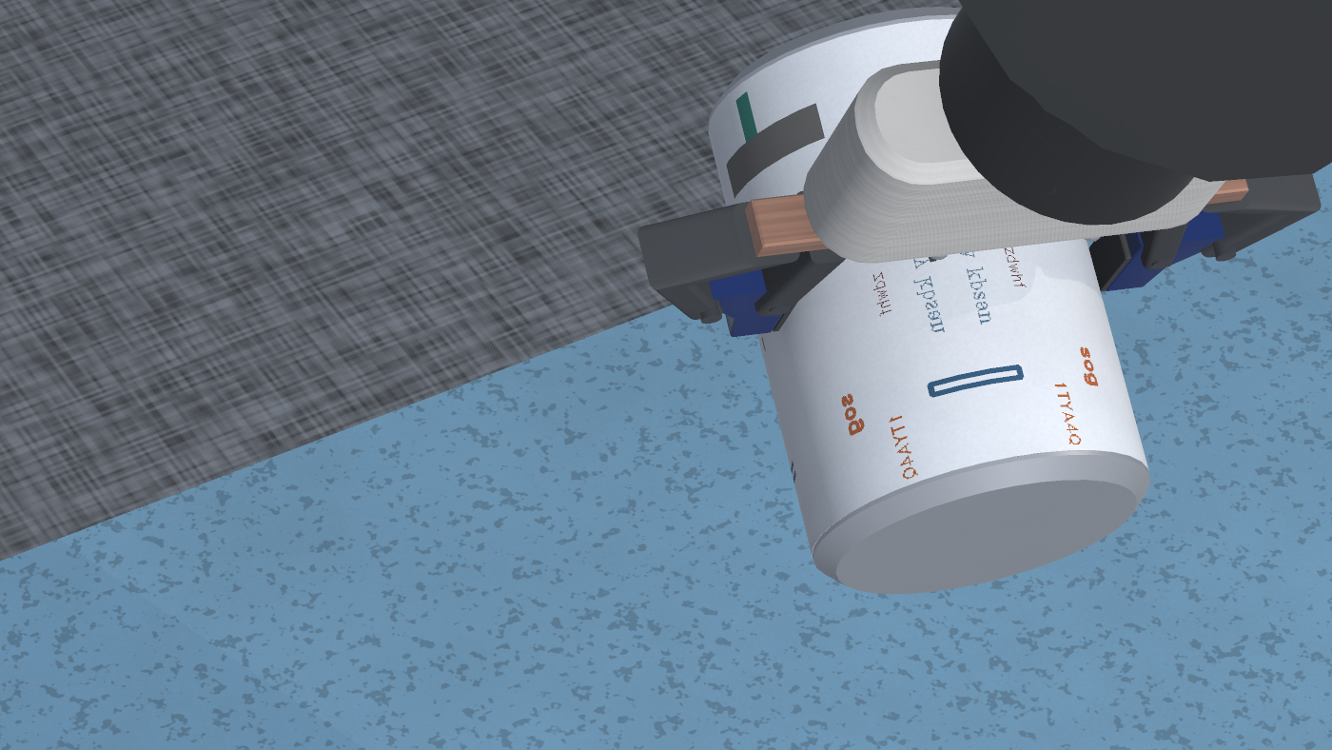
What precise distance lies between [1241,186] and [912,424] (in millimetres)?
86

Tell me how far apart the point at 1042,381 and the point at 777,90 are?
0.09 metres

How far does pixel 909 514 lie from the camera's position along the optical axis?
1.00 metres

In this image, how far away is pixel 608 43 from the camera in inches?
102.18

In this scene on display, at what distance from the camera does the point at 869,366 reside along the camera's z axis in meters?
1.01

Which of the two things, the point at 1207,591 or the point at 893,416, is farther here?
the point at 1207,591

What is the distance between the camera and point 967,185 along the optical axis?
946 mm

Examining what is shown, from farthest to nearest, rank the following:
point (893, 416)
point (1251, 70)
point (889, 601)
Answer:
1. point (889, 601)
2. point (893, 416)
3. point (1251, 70)

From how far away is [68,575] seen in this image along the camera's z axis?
116.6 cm

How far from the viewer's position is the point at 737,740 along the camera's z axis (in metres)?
1.13

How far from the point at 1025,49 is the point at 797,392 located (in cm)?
19.3

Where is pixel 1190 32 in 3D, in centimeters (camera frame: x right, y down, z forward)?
(9.0, -5.8, 82.2)

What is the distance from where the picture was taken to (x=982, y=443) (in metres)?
0.99

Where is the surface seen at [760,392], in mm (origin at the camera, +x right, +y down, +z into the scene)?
(24, 4, 1221)

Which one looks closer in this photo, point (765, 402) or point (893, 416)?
point (893, 416)

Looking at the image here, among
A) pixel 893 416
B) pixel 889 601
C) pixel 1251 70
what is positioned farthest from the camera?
pixel 889 601

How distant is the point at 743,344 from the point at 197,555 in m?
0.16

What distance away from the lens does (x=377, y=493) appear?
119.0 centimetres

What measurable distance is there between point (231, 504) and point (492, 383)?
3.08 inches

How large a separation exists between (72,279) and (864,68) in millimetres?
1460

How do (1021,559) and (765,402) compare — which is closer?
(1021,559)

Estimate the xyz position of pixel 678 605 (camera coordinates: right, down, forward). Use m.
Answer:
(0.003, 0.056, 1.163)

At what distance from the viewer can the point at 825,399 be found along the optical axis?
1.01m
